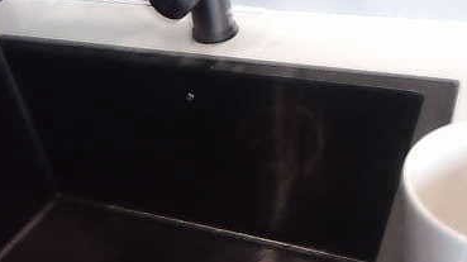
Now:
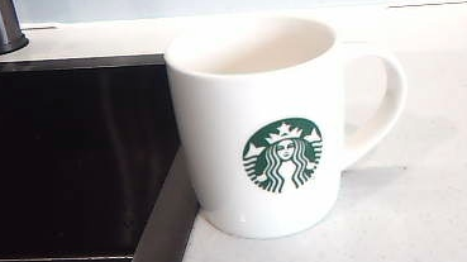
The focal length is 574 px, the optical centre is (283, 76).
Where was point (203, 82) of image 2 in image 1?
[454, 242]
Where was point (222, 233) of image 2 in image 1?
out of view
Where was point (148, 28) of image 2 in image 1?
[353, 28]
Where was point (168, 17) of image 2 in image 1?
[374, 15]
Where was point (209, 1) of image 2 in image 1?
[420, 5]
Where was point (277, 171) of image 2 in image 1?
out of view
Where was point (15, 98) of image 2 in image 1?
[226, 96]
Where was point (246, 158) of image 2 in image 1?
out of view
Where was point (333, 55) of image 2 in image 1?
out of view
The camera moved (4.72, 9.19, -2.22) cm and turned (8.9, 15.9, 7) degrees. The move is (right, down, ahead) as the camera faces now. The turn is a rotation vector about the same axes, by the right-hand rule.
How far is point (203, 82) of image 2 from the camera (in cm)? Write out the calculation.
Match in image 1: (454, 242)
Lens distortion: small
Without the rotation = (454, 242) rotated by (-8.9, -15.9, -7) degrees = (319, 320)
Disparity in y = 320 - 82 = 238 px
Pixels from centre = 320 - 76 = 244 px
Depth = (focal length * move down - pixels from centre * move ahead) / disparity = (574 * 9.19 - 244 * (-2.22)) / 238 = (5275.06 - (-541.68)) / 238 = 5816.74 / 238 = 24.4 cm
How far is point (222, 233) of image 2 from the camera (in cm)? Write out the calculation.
Match in image 1: out of view, so can't triangulate
Depth by eye ~ 28.7 cm
